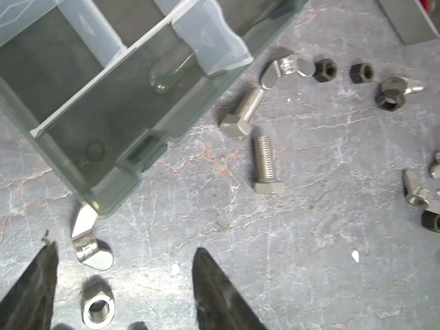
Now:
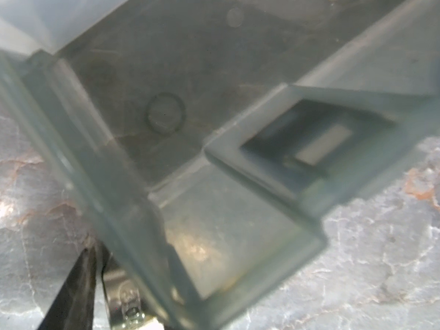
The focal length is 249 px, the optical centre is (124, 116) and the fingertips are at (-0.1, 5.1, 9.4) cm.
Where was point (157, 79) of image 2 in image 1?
[90, 134]
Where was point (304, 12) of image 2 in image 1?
[150, 95]
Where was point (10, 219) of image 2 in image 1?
[20, 209]
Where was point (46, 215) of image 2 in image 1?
[39, 204]
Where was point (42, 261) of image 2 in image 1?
[37, 230]
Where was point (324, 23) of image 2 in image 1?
[159, 99]
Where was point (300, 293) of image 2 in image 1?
[174, 231]
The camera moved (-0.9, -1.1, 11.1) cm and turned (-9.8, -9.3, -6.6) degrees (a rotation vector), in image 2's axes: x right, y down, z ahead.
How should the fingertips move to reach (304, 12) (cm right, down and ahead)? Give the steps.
In image 1: (150, 95)
Lens distortion: small
With the camera's turn undone = (150, 95) rotated by (9.8, 9.3, 6.6) degrees = (198, 55)
Disparity in x = 198 - 304 = -106 px
Pixels from centre = 198 - 124 = 74 px
Depth = (focal length * move right - pixels from centre * move ahead) / disparity = (249 * (-0.9) - 74 * 11.1) / (-106) = (-224.1 - 821.4) / (-106) = -1045.5 / (-106) = 9.9 cm
Right of the camera: about 7.2 cm
Down from the camera: about -3.9 cm
Offset = (right, down, depth) - fingertips = (7.2, -3.9, 9.9) - (-0.1, 5.1, 9.4) = (7.3, -9.0, 0.5) cm
Would closing now pinch that exact spot? no
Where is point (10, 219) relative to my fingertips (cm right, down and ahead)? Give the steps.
In image 1: (20, 209)
Lens distortion: small
With the camera's turn undone = (20, 209) rotated by (9.8, 9.3, 6.6) degrees = (62, 150)
Disparity in y = 150 - 219 = -69 px
Pixels from centre = 150 - 116 = 34 px
Depth = (focal length * move down - pixels from centre * move ahead) / disparity = (249 * (-1.1) - 34 * 11.1) / (-69) = (-273.9 - 377.4) / (-69) = -651.3 / (-69) = 9.4 cm
Right of the camera: about -4.4 cm
Down from the camera: about 3.7 cm
Offset = (right, down, depth) - fingertips = (-4.4, 3.7, 9.4) - (-0.1, 5.1, 9.4) = (-4.3, -1.4, 0.0) cm
Would closing now pinch that exact spot? maybe
